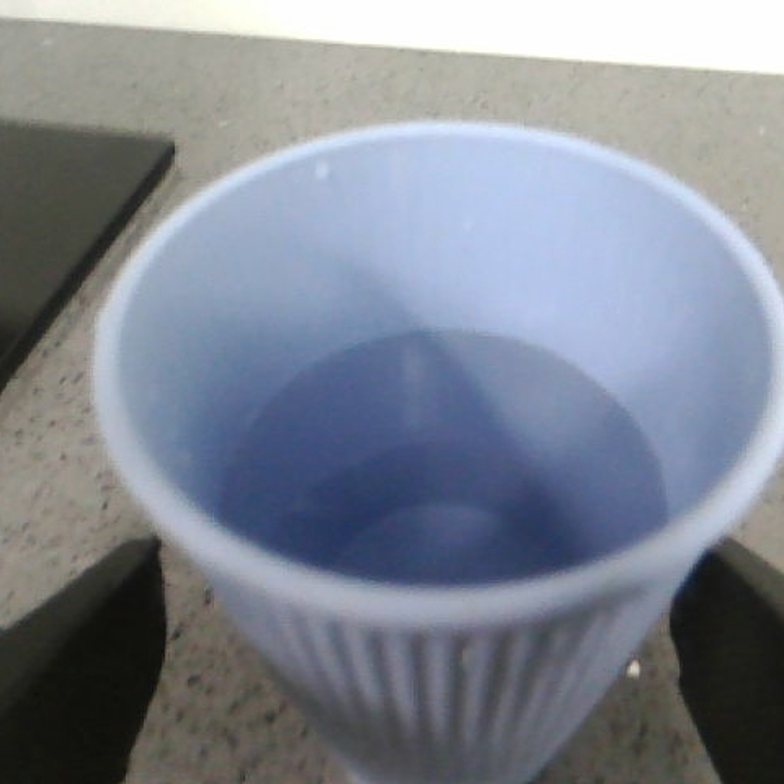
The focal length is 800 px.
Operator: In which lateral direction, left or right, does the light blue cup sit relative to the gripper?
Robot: right
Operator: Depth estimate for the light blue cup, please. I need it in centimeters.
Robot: roughly 13.1 centimeters
